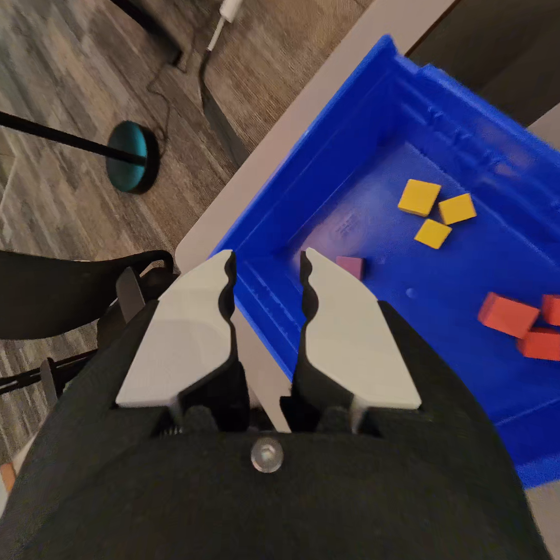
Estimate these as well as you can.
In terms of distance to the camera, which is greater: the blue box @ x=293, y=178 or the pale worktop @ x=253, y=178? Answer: pale worktop
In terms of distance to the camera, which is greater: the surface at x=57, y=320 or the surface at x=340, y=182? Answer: surface at x=57, y=320
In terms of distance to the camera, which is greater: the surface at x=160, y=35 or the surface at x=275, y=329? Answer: surface at x=160, y=35
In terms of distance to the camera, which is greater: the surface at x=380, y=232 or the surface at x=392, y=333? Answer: surface at x=380, y=232
